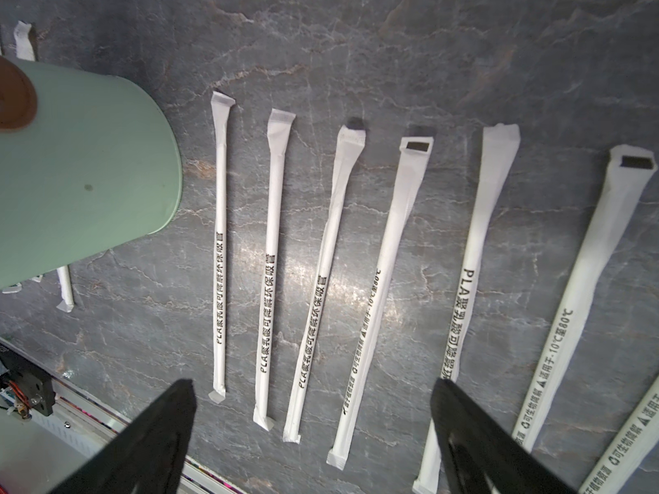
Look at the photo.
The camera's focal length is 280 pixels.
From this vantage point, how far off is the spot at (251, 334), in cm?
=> 21.2 cm
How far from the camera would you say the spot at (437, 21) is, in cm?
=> 12.4 cm
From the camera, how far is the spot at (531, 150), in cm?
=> 13.1 cm
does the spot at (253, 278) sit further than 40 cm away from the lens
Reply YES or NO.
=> NO
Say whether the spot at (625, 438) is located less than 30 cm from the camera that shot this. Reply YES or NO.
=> YES
